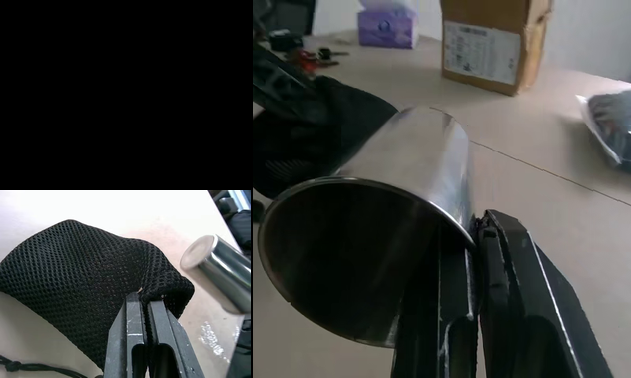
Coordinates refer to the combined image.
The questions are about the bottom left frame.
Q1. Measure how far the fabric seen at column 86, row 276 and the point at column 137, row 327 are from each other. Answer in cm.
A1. 6.4 cm

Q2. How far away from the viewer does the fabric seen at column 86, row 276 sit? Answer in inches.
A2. 4.4 in

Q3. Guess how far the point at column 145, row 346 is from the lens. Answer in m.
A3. 0.057 m

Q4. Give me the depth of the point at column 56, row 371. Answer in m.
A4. 0.117 m

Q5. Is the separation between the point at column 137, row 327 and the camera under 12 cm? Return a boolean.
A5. True

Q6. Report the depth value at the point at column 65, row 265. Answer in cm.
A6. 11.6 cm

